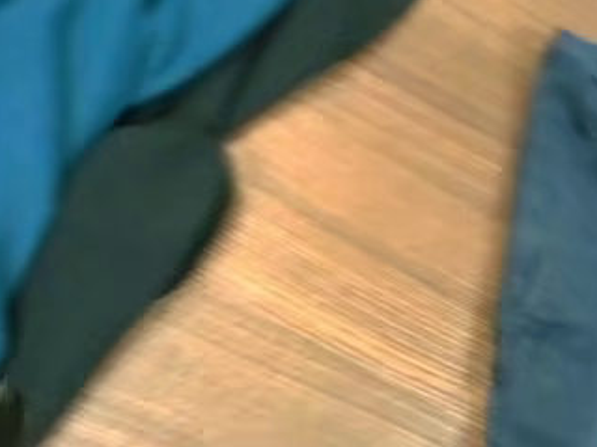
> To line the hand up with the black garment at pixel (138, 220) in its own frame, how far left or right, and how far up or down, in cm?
To line the gripper up with the black garment at pixel (138, 220) in its own frame, it should move 7.0 cm left and 4.1 cm down.
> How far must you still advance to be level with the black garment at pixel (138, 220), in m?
The black garment at pixel (138, 220) is 0.132 m ahead.
